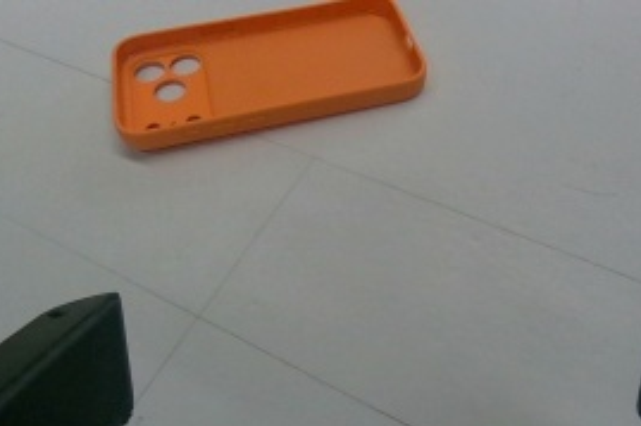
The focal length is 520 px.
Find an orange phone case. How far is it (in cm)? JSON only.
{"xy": [222, 77], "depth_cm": 27.2}
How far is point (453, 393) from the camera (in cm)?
18.8
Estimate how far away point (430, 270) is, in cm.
21.2
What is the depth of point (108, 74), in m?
0.281
